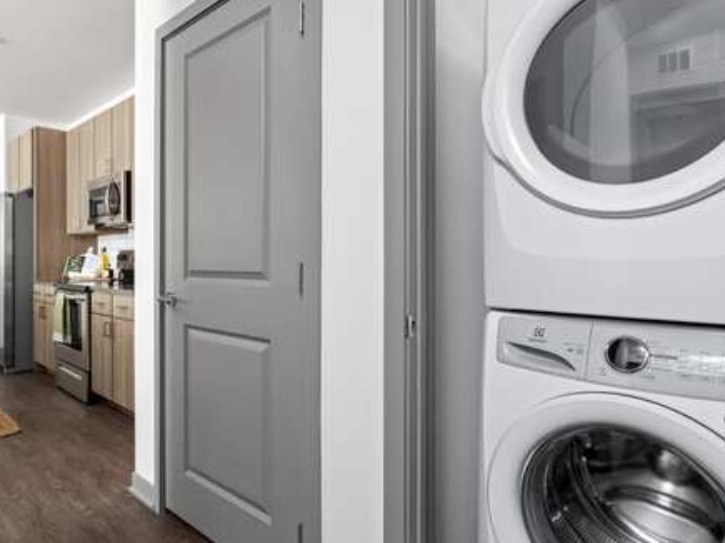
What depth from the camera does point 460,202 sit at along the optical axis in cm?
163

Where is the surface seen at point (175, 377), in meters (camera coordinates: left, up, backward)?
(0.76, -0.43, -2.04)

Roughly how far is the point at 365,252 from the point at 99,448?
2291 mm

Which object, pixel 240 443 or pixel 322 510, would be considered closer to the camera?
pixel 322 510

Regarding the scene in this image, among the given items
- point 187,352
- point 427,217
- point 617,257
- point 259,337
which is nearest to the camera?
point 617,257

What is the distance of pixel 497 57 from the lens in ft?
3.73

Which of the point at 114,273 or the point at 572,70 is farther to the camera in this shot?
the point at 114,273

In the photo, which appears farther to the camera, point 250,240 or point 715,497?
point 250,240

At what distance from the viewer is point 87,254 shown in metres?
4.61

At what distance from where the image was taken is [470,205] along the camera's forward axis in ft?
5.41

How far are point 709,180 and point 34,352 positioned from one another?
5.31m

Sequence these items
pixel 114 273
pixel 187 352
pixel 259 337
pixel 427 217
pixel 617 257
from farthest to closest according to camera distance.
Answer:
pixel 114 273, pixel 187 352, pixel 259 337, pixel 427 217, pixel 617 257

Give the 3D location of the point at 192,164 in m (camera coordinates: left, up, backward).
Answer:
(0.67, 0.42, -1.95)

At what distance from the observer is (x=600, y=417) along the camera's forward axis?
97 centimetres

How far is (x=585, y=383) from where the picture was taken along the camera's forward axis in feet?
3.29

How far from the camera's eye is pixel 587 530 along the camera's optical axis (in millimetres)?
1147

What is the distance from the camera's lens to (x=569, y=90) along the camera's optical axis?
110 cm

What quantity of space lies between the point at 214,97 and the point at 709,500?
1786 millimetres

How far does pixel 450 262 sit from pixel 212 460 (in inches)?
45.1

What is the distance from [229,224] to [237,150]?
26cm

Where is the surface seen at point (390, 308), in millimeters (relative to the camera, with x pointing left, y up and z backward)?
(-65, -91, -1302)

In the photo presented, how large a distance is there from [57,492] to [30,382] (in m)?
2.45

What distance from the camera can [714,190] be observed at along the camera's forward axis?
90 centimetres
